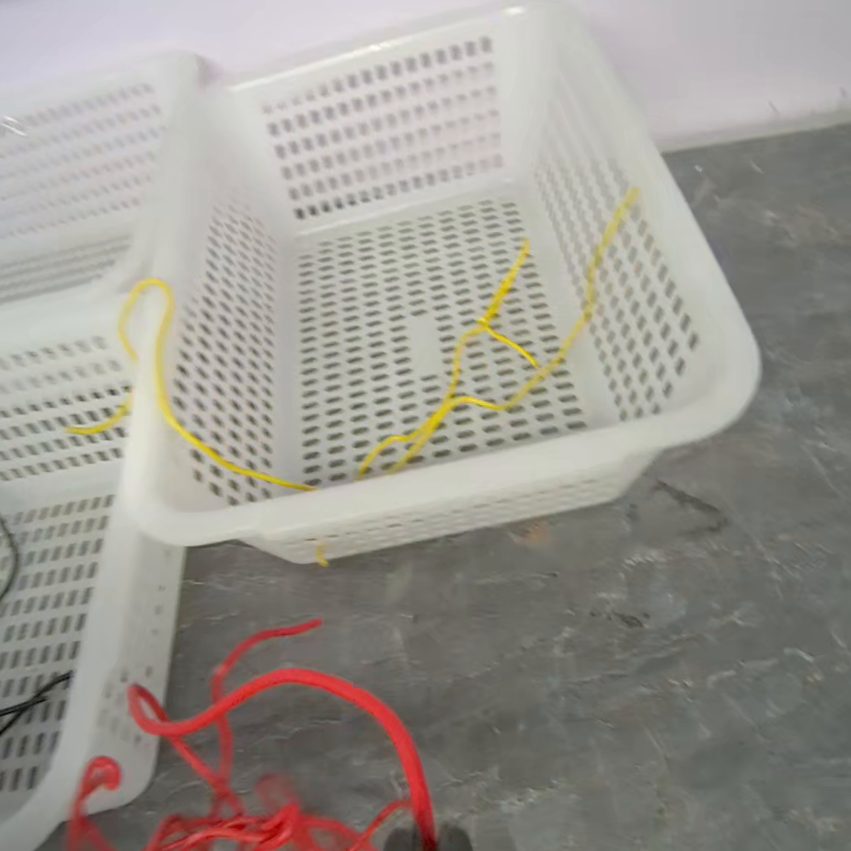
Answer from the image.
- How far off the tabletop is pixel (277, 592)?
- approximately 0.0 cm
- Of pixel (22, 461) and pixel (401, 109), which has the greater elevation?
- pixel (401, 109)
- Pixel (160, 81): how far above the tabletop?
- approximately 9.3 cm
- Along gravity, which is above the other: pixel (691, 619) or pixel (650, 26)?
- pixel (650, 26)
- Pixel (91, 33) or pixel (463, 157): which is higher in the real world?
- pixel (91, 33)
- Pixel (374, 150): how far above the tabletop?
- approximately 5.0 cm
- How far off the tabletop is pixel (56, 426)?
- approximately 4.5 cm
